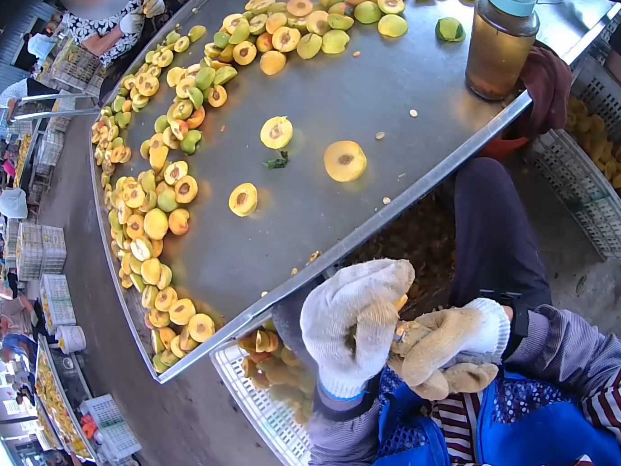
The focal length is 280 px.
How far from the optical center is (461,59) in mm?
406

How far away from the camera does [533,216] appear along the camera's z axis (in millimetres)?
669

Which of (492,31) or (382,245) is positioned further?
(382,245)

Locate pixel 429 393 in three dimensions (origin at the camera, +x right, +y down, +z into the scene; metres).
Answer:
(0.091, 0.128, 0.177)

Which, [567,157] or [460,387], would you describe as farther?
[567,157]

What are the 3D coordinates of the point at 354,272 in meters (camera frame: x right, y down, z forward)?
(0.031, 0.029, 0.196)

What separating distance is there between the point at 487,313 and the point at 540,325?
3.24 inches

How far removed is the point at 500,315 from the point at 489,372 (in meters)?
0.056

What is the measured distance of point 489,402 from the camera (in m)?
0.180

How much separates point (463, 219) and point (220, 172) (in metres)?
0.512

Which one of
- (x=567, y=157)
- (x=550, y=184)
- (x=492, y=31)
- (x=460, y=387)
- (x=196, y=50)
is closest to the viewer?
(x=460, y=387)

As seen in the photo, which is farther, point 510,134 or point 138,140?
point 138,140

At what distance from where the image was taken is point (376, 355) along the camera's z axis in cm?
17.7

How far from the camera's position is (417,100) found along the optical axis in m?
0.441

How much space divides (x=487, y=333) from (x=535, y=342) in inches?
3.40

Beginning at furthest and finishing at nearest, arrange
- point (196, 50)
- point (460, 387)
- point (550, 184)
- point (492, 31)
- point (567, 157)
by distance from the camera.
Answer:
1. point (196, 50)
2. point (550, 184)
3. point (567, 157)
4. point (492, 31)
5. point (460, 387)

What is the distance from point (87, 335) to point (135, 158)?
2.014m

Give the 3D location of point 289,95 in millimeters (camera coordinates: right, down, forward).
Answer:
(-49, -297, 551)

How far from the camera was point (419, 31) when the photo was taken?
44.4 cm

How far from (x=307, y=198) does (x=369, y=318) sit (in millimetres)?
372

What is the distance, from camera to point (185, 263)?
64.5 centimetres

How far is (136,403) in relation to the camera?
1.396 m

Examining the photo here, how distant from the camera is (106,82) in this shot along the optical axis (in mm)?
867
